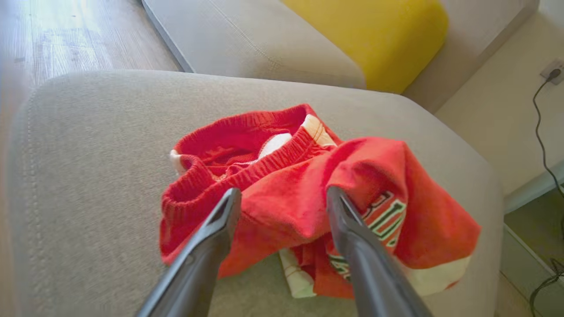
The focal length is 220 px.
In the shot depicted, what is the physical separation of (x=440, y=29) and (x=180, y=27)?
91.7 centimetres

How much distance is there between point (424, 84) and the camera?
3.032 feet

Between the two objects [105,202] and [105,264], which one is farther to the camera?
[105,202]

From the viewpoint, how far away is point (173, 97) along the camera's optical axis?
23.2 centimetres

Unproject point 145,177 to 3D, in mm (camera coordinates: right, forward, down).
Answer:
(-102, 161, 15)

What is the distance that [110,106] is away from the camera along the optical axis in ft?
0.65

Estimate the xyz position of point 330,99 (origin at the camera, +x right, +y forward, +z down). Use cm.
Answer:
(8.7, 38.7, -10.3)

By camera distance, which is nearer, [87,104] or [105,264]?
[105,264]

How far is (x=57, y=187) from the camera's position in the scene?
14.7 cm

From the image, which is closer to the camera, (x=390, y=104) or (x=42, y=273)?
(x=42, y=273)

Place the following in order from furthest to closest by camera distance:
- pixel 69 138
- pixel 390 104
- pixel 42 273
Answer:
pixel 390 104 > pixel 69 138 > pixel 42 273

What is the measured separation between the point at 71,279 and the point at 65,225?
0.04 meters

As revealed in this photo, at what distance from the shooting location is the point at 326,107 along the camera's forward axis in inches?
14.21

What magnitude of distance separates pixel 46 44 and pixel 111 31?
0.863 ft

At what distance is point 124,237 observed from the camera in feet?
0.44

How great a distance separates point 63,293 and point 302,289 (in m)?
0.14

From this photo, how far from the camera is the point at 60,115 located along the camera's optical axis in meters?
0.18

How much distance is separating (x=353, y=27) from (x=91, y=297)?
1.01 metres

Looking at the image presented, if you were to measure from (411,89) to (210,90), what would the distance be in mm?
995

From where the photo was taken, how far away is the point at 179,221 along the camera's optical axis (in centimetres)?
12.1

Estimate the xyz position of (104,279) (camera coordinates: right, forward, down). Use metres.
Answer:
(-0.100, 0.118, 0.069)

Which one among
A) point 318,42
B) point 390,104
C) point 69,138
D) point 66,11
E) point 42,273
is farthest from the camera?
point 66,11

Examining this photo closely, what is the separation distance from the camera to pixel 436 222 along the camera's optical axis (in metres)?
0.11
